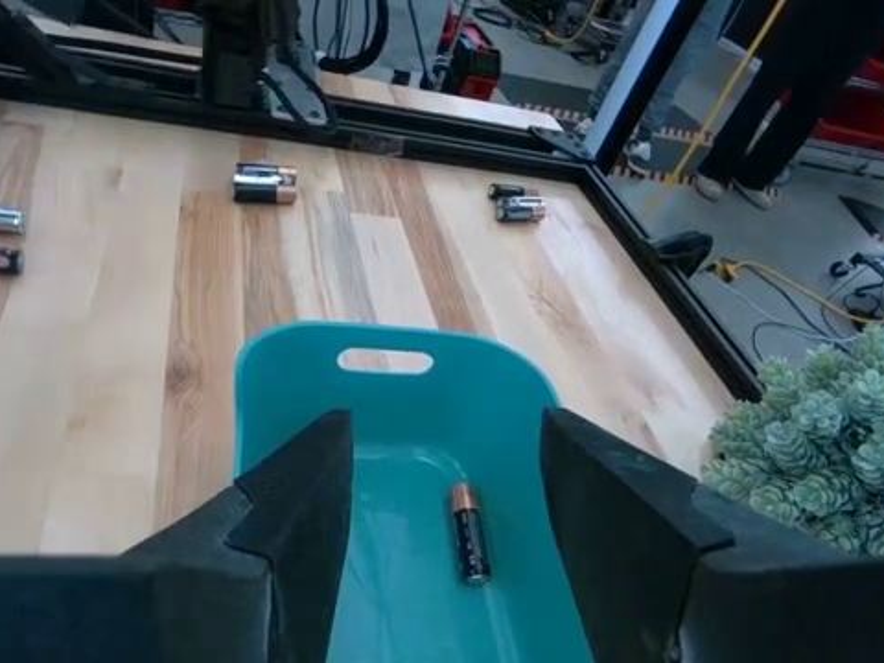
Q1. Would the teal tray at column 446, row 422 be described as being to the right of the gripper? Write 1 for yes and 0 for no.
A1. 1

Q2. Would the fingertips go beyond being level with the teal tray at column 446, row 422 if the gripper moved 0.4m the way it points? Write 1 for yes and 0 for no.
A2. 1

